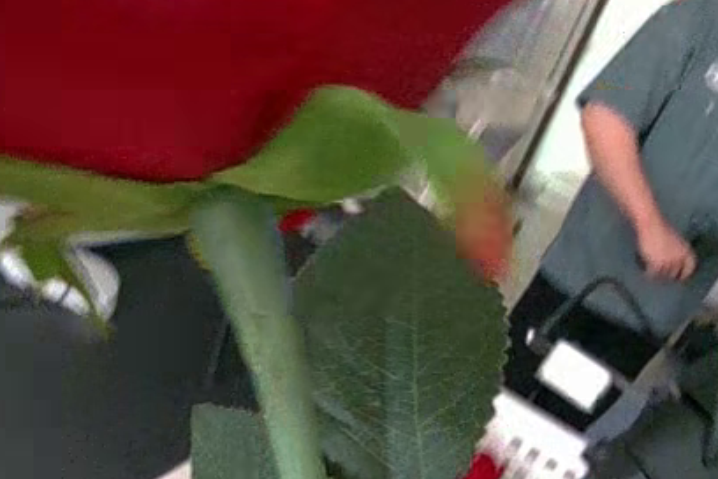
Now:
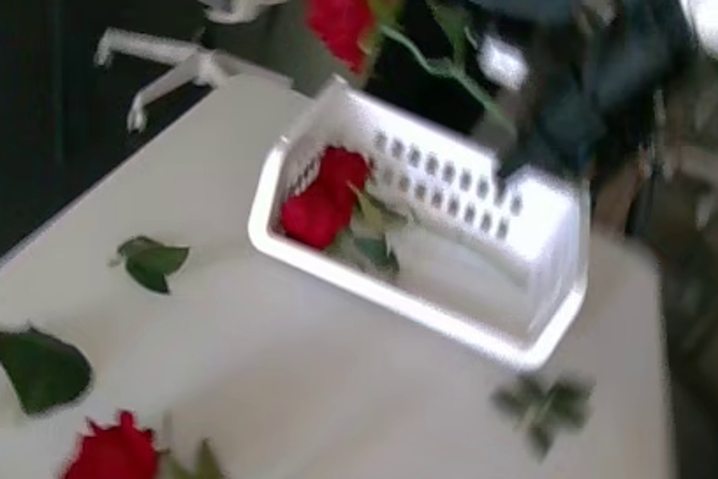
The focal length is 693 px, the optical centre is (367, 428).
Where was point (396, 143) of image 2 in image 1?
[532, 448]
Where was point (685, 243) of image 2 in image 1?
out of view
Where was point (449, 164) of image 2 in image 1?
hidden
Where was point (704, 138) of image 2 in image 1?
out of view
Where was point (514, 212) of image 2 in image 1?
out of view
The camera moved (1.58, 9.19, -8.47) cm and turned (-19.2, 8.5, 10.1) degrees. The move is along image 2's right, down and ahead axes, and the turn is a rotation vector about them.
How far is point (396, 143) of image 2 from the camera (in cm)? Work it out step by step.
In image 1: (532, 448)
Lens distortion: small
Without the rotation = (532, 448) rotated by (19.2, -8.5, -10.1) degrees = (412, 190)
Parallax in y = 190 - 143 = 47 px
Pixels from centre = 190 - 428 = -238 px
Depth = (focal length * move down - pixels from centre * move ahead) / parallax = (693 * 9.19 - (-238) * (-8.47)) / 47 = (6368.67 - 2015.86) / 47 = 4352.81 / 47 = 92.6 cm
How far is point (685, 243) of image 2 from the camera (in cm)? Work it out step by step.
In image 1: out of view, so can't triangulate
Depth by eye: about 305.5 cm
